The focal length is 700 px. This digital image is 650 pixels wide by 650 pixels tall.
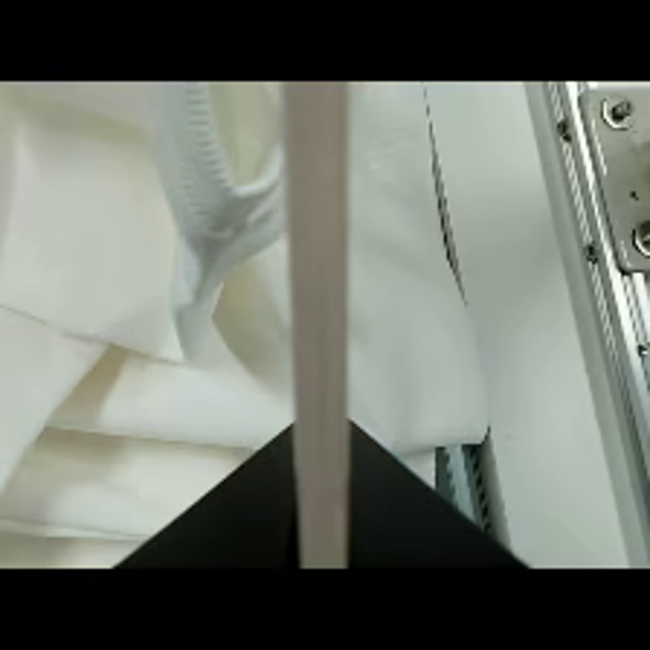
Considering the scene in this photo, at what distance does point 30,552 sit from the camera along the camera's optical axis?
24.8 cm

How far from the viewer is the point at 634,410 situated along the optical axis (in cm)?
34.4

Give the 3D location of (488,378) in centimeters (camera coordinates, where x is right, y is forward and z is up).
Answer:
(8.9, 33.3, -2.0)

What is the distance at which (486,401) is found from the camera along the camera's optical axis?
0.327 metres

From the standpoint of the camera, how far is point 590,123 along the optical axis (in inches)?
14.08

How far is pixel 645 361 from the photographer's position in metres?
0.346

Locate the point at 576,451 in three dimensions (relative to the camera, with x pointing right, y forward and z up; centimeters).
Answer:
(13.3, 34.0, -5.6)

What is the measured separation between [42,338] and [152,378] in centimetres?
4.2

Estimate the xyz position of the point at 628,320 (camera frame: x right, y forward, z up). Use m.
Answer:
(0.162, 0.347, 0.008)

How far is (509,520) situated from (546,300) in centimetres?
11.0

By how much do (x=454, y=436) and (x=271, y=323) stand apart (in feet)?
0.329

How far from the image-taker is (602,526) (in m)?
0.337

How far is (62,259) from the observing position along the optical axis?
257mm

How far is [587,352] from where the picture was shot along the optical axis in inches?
13.79

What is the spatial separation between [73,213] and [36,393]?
6.9cm

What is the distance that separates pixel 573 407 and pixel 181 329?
0.651ft

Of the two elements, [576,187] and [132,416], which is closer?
[132,416]

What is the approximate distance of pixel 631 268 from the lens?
34.6cm

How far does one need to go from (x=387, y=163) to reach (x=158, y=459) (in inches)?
6.64

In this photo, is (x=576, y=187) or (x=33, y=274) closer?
(x=33, y=274)
